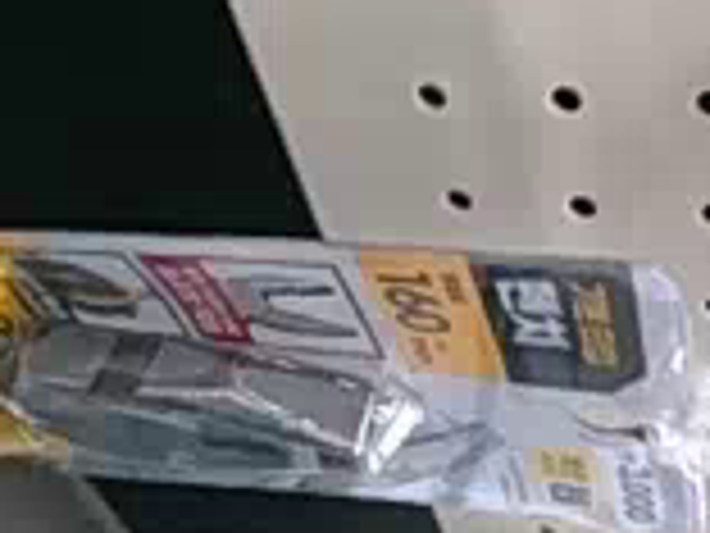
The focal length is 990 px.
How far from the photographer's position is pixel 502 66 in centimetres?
19.3

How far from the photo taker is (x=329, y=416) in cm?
14.6

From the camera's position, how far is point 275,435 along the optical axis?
0.487 feet

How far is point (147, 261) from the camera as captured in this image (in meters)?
0.139

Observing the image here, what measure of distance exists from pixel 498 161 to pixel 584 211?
0.075 feet

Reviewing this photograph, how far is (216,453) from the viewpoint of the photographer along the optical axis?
0.158m

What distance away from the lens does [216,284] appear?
138 mm

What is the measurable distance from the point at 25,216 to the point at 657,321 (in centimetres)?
32.4

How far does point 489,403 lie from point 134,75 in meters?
0.202

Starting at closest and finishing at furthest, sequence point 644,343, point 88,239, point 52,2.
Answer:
point 644,343 < point 88,239 < point 52,2

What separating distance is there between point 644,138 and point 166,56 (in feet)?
0.516

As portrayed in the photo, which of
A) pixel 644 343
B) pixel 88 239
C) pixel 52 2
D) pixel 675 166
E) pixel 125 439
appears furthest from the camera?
pixel 52 2

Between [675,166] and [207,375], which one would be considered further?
[675,166]

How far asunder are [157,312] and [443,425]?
4.5 cm

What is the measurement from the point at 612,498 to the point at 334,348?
5.1 cm

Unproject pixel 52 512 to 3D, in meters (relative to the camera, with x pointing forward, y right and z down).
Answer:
(0.577, -0.161, 0.134)

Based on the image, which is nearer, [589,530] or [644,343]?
[644,343]

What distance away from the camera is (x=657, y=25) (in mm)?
173

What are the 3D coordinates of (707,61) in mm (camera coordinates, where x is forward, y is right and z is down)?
(174, 66, -38)

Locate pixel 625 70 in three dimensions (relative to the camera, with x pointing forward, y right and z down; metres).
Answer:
(0.182, 0.052, -0.038)

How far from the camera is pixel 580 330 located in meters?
0.120

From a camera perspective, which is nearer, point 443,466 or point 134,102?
point 443,466

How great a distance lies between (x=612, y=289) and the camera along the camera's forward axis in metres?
0.111
